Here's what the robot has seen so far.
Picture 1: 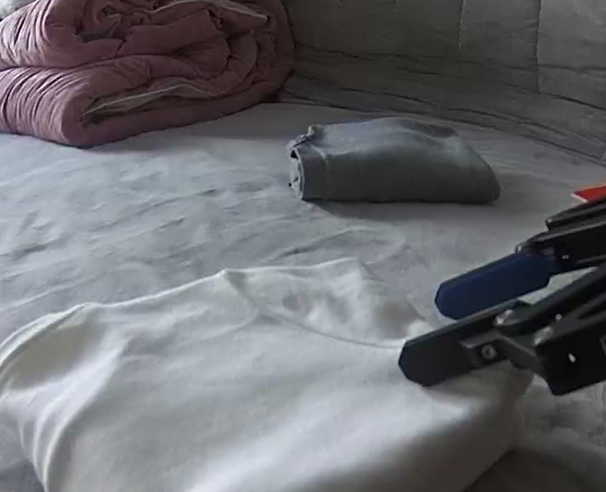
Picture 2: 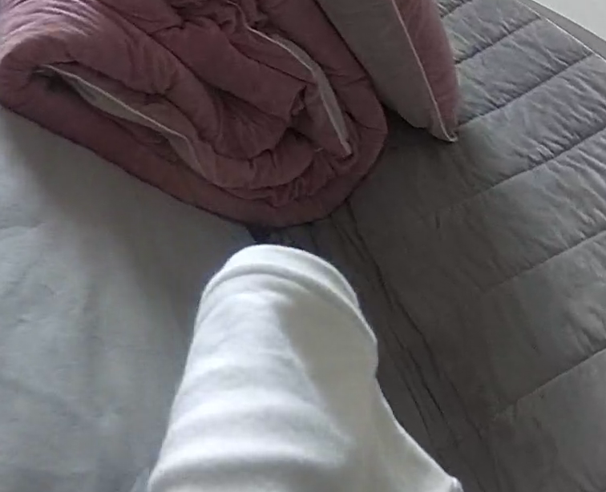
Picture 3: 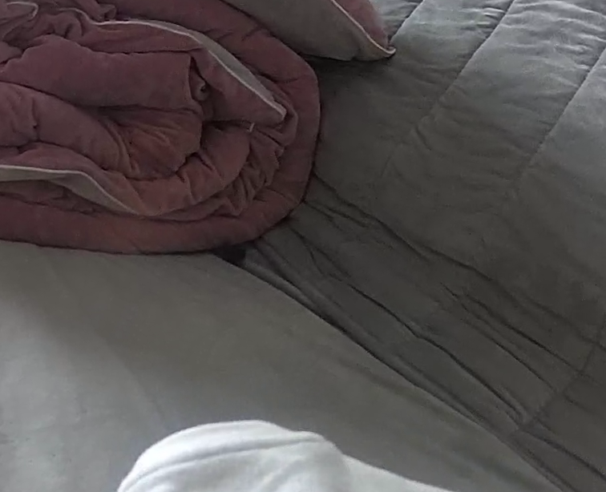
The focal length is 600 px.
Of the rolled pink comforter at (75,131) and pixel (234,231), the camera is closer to the rolled pink comforter at (75,131).
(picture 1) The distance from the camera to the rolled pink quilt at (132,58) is 0.996 meters.
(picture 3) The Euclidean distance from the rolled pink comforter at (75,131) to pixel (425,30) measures 0.445 meters.
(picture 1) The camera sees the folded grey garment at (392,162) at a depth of 0.577 meters.
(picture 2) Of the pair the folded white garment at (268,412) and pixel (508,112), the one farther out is pixel (508,112).
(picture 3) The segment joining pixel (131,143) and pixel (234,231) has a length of 0.161 meters.
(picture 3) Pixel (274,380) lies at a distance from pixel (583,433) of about 0.241 meters.
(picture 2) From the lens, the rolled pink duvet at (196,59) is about 0.670 meters away.
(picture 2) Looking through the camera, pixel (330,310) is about 0.192 meters away.
